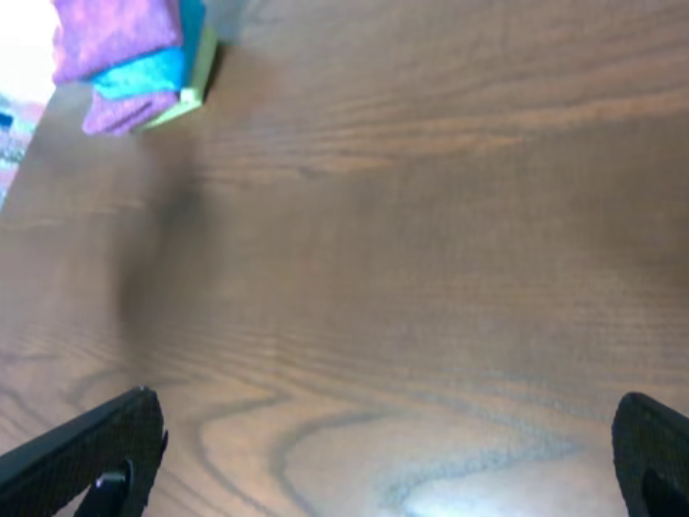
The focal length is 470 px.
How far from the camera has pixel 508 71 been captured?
0.318 meters

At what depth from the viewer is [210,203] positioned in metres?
0.484

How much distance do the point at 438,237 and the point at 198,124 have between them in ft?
1.216

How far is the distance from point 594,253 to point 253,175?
1.042ft

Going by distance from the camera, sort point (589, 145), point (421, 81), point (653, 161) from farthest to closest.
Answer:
1. point (421, 81)
2. point (589, 145)
3. point (653, 161)

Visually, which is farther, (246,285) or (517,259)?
(246,285)

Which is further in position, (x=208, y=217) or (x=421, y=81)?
(x=208, y=217)

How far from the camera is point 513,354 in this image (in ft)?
0.824

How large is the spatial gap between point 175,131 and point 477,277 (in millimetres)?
452

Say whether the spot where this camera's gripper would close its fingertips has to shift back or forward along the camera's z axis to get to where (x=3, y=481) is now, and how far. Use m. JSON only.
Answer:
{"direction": "back", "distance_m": 0.032}

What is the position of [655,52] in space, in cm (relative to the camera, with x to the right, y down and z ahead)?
(18.4, -12.2, 25.8)

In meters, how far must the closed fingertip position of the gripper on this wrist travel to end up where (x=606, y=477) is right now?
0.173

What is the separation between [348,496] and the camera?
0.928 feet

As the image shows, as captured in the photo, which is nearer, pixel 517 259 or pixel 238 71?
pixel 517 259

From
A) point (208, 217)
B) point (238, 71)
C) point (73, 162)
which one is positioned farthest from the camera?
point (73, 162)

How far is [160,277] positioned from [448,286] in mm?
323

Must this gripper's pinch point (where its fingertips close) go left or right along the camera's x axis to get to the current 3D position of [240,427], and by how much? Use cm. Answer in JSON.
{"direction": "left", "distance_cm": 8.5}

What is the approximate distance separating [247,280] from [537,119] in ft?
0.857

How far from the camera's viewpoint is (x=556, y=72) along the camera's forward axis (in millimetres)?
294

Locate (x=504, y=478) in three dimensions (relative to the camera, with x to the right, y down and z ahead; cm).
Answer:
(8.2, 11.3, 23.3)

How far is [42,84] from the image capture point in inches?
42.83

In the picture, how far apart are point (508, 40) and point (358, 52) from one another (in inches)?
5.86

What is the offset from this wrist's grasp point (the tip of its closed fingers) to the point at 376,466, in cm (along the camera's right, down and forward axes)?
(1.2, 9.0, 18.3)

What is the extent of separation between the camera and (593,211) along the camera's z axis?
0.250m

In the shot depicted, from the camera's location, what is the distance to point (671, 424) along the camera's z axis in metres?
0.073

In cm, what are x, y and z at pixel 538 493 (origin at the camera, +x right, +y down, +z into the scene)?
(9.6, 11.6, 22.1)

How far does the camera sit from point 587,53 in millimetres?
285
